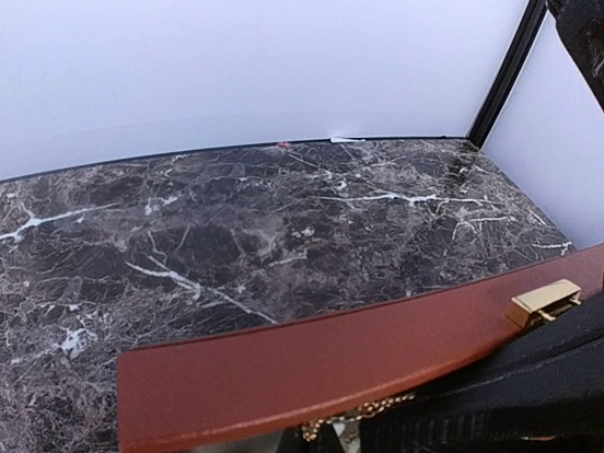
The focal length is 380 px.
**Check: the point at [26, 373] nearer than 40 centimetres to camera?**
yes

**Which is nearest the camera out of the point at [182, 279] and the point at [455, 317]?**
point at [455, 317]

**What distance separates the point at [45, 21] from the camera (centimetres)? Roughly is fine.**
30

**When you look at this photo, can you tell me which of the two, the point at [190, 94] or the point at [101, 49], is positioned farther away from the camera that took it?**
point at [190, 94]

